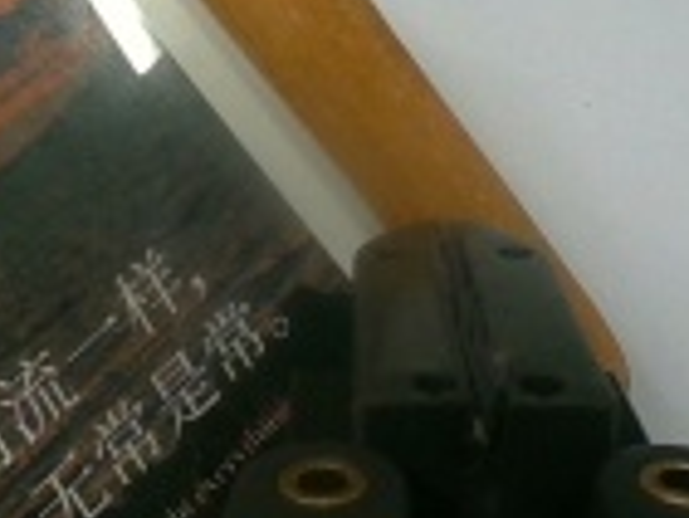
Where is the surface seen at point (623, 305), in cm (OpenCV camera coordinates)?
(3.8, 0.6, 14.5)

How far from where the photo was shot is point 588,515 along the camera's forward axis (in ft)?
0.24

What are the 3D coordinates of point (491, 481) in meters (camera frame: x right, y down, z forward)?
(0.011, 0.016, 0.077)

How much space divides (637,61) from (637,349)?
5.1cm

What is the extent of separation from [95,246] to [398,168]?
0.03m

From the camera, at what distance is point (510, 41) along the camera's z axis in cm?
17.1

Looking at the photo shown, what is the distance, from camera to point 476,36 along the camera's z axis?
0.17m

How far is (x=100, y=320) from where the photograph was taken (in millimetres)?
111

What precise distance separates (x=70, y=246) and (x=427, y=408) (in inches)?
2.10

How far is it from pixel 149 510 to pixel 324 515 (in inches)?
1.43

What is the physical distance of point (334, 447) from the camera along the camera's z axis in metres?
0.07

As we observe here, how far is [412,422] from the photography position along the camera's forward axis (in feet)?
0.25

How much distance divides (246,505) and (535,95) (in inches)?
4.35

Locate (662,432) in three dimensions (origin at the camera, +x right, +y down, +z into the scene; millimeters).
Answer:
(40, 22, 136)

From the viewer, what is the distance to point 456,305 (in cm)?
9.0

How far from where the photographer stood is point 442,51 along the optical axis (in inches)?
6.66

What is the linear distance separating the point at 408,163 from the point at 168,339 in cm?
3.2

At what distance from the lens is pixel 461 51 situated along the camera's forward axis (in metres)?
0.17
